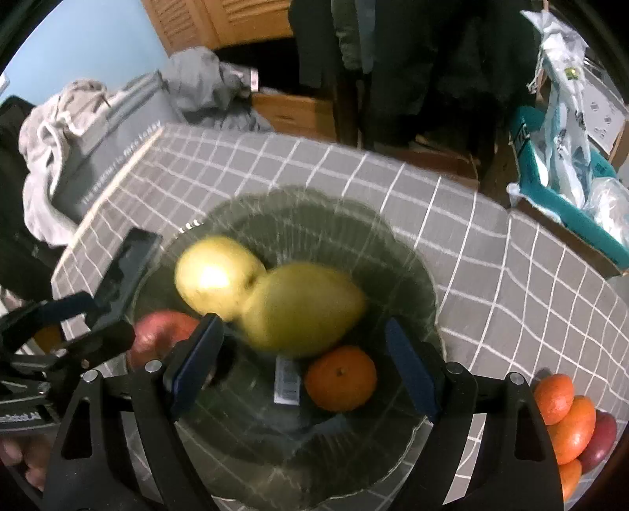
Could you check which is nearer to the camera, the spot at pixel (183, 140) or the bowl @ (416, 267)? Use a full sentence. Comparing the spot at pixel (183, 140) and the bowl @ (416, 267), the smaller distance from the camera belongs to the bowl @ (416, 267).
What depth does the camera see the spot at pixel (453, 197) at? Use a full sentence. Judging by eye, the spot at pixel (453, 197) is 0.190 meters from the camera.
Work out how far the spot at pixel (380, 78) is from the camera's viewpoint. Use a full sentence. The spot at pixel (380, 78) lies at roughly 0.310 meters from the camera.
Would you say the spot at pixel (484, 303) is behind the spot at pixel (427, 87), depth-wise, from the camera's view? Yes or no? no
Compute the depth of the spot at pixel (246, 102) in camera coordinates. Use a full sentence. From the viewpoint of this photo, the spot at pixel (246, 102) is 0.707 meters away.
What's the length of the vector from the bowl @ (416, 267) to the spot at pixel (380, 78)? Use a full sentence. The vector from the bowl @ (416, 267) to the spot at pixel (380, 78) has a length of 0.352 meters.
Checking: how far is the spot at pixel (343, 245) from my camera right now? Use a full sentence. From the lens, the spot at pixel (343, 245) is about 0.205 meters away.
